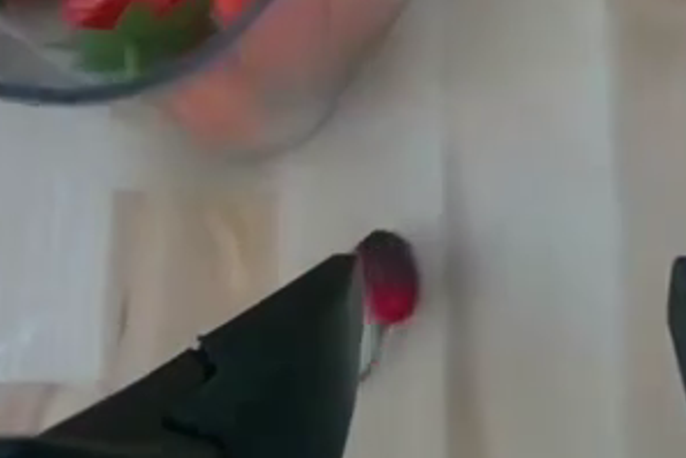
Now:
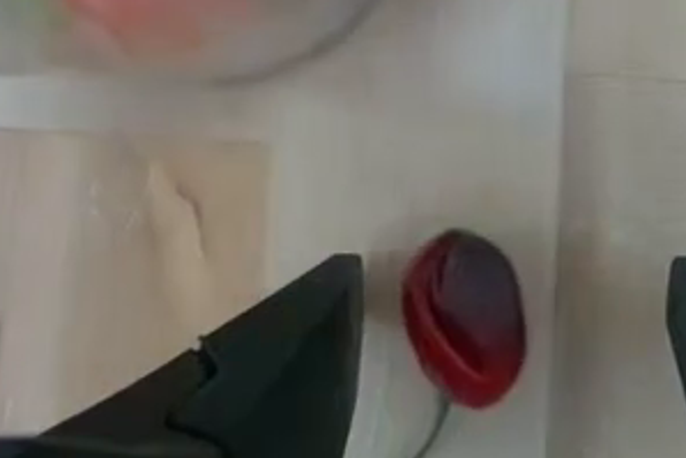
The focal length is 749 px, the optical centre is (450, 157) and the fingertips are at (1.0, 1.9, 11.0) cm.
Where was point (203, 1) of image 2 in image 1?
[241, 113]
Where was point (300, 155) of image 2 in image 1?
[296, 198]
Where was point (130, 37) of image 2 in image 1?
[201, 131]
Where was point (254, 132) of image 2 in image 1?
[269, 187]
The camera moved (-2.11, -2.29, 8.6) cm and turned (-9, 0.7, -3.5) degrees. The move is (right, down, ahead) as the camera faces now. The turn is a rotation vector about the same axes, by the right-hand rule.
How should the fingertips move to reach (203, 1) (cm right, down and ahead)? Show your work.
In image 1: (241, 113)
Lens distortion: small
Without the rotation = (241, 113) rotated by (9, -0.7, 3.5) degrees = (233, -21)
Shift in x = 233 - 203 = 30 px
Pixels from centre = 233 - 450 = -217 px
Depth = (focal length · move right - pixels from centre · move ahead) / shift = (749 · (-2.11) - (-217) · 8.6) / 30 = (-1580.39 - (-1866.2)) / 30 = 285.81 / 30 = 9.5 cm
Right of the camera = (x - centre x) · depth / focal length = (203 - 450) · 9.5 / 749 = -3.1 cm
Down from the camera = (y - centre y) · depth / focal length = (1 - 157) · 9.5 / 749 = -2.0 cm
Offset = (right, down, depth) - fingertips = (-3.1, -2.0, 9.5) - (1.0, 1.9, 11.0) = (-4.1, -3.9, -1.5) cm
Between the fingers? no
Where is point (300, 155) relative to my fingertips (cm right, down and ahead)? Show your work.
In image 1: (296, 198)
Lens distortion: small
Without the rotation = (296, 198) rotated by (9, -0.7, 3.5) degrees = (287, 70)
Shift in y = 70 - 155 = -85 px
Pixels from centre = 70 - 157 = -87 px
Depth = (focal length · move down - pixels from centre · move ahead) / shift = (749 · (-2.29) - (-87) · 8.6) / (-85) = (-1715.21 - (-748.2)) / (-85) = -967.01 / (-85) = 11.4 cm
Right of the camera = (x - centre x) · depth / focal length = (300 - 450) · 11.4 / 749 = -2.3 cm
Down from the camera = (y - centre y) · depth / focal length = (155 - 157) · 11.4 / 749 = 0.0 cm
Offset = (right, down, depth) - fingertips = (-2.3, 0.0, 11.4) - (1.0, 1.9, 11.0) = (-3.3, -1.9, 0.4) cm
Between the fingers? maybe
